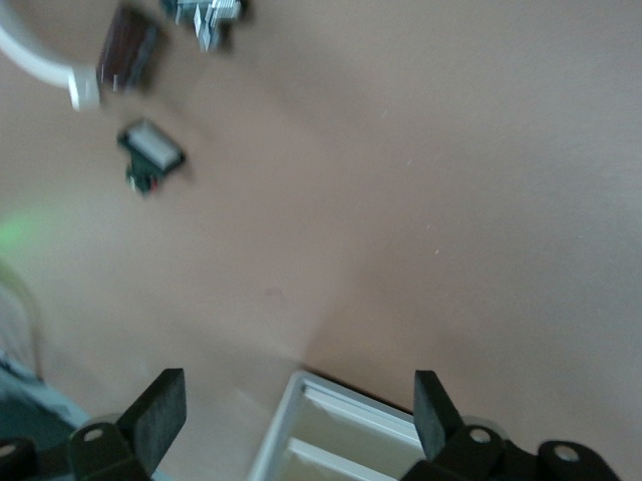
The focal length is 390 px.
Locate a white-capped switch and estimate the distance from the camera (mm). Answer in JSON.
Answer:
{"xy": [151, 151], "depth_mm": 332}

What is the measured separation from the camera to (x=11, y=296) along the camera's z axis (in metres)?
0.542

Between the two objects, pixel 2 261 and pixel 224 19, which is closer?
pixel 224 19

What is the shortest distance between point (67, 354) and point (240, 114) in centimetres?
49.3

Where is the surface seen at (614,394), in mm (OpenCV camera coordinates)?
(276, 142, 367)

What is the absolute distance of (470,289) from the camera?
0.349 m

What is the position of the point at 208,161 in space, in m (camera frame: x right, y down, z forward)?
(-0.105, -0.075, 0.352)

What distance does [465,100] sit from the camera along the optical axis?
0.273m

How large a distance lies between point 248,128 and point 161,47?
0.092m

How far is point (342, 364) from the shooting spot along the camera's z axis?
0.441 meters

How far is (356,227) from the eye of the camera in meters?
0.347

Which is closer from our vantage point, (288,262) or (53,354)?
(288,262)

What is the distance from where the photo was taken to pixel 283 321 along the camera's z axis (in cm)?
43.0

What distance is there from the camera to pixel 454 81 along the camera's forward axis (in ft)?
0.882

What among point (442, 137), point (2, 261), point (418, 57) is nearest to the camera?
point (418, 57)

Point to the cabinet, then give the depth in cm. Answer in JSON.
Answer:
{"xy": [331, 436], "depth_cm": 41.6}

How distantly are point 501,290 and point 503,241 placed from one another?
0.050 metres

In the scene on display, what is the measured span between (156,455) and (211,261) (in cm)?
29.7

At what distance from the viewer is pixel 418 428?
142 millimetres
